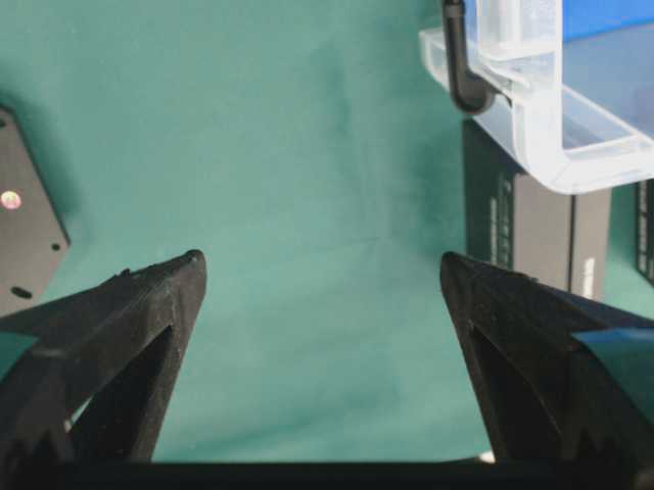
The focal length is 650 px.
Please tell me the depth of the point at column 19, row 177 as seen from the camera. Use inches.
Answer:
The depth is 14.5 inches.
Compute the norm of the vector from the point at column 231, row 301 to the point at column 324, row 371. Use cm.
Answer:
Around 9.4 centimeters, point to point.
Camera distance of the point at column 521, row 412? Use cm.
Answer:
Estimated at 12.8 centimeters.
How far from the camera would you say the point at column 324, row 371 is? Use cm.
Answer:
Around 48.8 centimeters.
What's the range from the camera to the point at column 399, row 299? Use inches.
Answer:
18.3 inches, roughly.
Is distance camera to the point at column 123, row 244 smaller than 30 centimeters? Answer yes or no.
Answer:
no
